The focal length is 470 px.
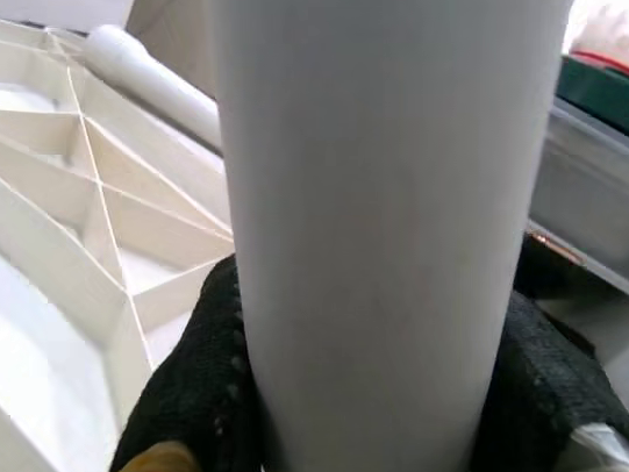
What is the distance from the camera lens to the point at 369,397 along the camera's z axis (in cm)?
5.4

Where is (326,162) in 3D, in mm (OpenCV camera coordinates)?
(1, -7, 47)

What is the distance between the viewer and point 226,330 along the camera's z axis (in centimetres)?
6.4

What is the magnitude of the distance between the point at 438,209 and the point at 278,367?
2.6cm

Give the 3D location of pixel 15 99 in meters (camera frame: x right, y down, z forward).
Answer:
(-0.222, -0.102, 0.350)

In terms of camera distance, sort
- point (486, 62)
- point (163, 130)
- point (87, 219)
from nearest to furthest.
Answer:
point (486, 62)
point (87, 219)
point (163, 130)

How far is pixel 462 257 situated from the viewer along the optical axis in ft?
0.165

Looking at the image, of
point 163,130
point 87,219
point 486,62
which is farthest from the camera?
point 163,130

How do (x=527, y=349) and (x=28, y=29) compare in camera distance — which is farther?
(x=28, y=29)

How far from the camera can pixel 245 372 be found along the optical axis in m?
0.060

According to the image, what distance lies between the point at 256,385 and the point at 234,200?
2.4 centimetres

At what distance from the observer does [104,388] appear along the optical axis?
0.598ft

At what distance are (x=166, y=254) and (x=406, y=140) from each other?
0.243 metres

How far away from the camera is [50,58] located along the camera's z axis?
0.393 m

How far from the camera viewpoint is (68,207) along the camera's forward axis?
0.247 m

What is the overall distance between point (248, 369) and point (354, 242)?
0.94 inches

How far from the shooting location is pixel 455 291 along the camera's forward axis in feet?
0.168

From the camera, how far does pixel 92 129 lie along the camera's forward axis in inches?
12.31

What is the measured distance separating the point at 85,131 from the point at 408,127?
0.310 meters

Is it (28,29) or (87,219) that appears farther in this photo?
(28,29)

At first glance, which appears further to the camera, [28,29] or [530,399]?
[28,29]

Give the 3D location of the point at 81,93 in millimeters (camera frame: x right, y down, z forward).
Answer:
(-189, -116, 384)
